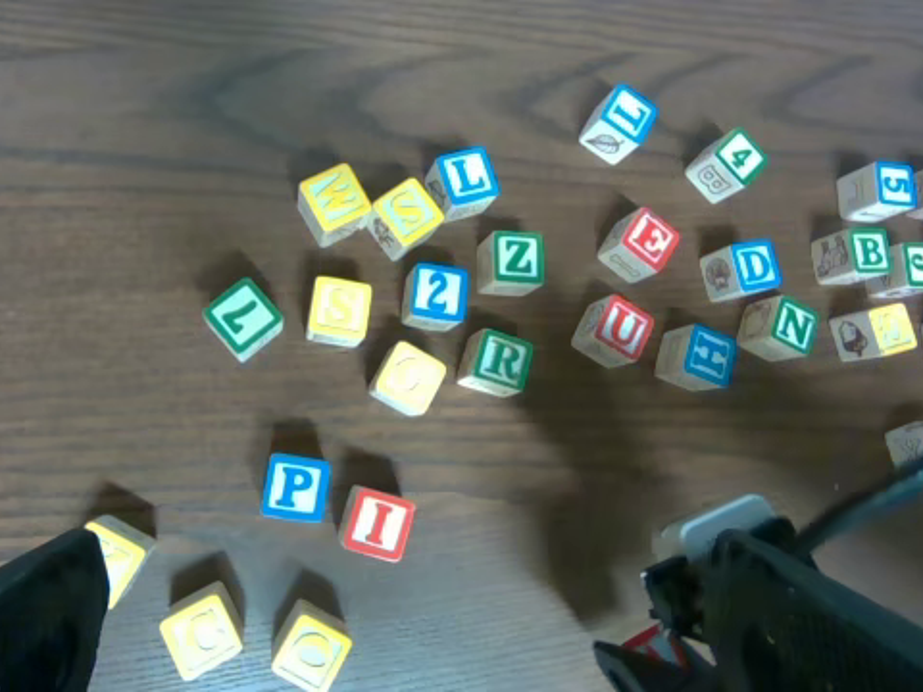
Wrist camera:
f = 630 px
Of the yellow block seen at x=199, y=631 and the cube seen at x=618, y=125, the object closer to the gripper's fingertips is the yellow block.
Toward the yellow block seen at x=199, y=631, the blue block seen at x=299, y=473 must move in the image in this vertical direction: down.
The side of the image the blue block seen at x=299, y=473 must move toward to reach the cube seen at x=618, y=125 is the right.
